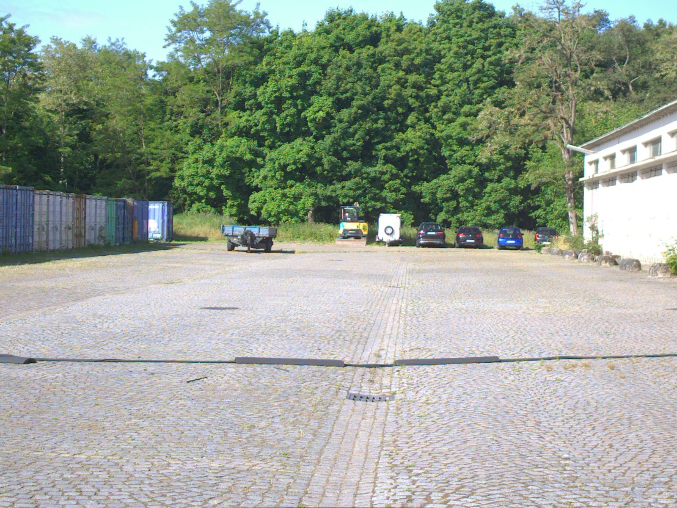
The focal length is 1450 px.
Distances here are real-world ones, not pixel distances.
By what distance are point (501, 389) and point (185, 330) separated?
737 centimetres

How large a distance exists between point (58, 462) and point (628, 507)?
3.59m

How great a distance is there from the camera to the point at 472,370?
15685 mm

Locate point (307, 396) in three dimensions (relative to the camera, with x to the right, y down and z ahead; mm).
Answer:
(-283, 1311, 13391)

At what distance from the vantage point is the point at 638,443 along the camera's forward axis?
10.4 metres

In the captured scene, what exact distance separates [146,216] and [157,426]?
6812 centimetres

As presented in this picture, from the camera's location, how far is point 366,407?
42.4ft

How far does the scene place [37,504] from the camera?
775 cm

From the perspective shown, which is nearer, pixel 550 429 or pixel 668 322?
pixel 550 429

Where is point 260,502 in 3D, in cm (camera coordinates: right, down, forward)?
(-44, 139, 817)

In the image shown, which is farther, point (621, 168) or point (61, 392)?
point (621, 168)

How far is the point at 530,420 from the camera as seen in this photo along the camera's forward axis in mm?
11834

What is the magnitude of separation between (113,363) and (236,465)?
21.3 ft

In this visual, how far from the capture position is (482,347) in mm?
18489

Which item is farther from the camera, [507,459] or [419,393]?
[419,393]

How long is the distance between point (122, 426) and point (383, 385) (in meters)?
4.51

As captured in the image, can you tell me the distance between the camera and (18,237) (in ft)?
174

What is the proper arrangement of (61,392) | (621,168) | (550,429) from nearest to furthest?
(550,429), (61,392), (621,168)

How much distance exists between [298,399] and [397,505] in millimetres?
4901

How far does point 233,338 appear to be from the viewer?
19.0 m

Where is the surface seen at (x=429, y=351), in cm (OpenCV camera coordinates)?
(114, 122, 1826)

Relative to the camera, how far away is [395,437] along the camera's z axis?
36.4 ft

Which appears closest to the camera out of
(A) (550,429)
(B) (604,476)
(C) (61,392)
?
(B) (604,476)
